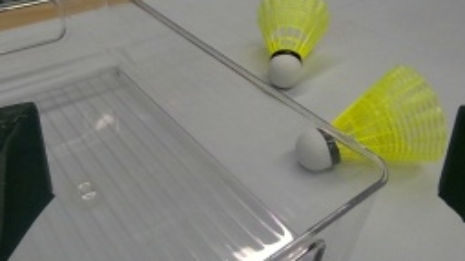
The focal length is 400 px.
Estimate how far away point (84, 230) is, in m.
0.206
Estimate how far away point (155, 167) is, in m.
0.244
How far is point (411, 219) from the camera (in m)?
0.221
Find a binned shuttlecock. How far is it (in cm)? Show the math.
Location: (294, 17)
Edge pixels: (257, 19), (312, 48)
Size in pixels = √((312 − 257)² + (48 − 19)²) = 62 px
Real size ≈ 5.2 cm
Distance = focal length × real size ÷ size in pixels = 400 × 5.2 ÷ 62 = 33.5 cm
